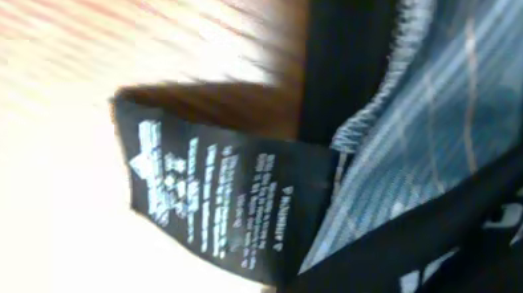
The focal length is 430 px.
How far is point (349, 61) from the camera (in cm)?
8.6
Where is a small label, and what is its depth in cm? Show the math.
Pixel: (230, 187)
Opposite edges: (131, 176), (320, 221)
Apparent size = √((320 - 131)² + (221 - 176)²) = 194 px
Actual size ≈ 4.6 cm
Depth = focal length · actual size / apparent size = 430 · 4.6 / 194 = 10.2 cm
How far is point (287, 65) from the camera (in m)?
0.087
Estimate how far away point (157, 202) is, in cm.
10.4
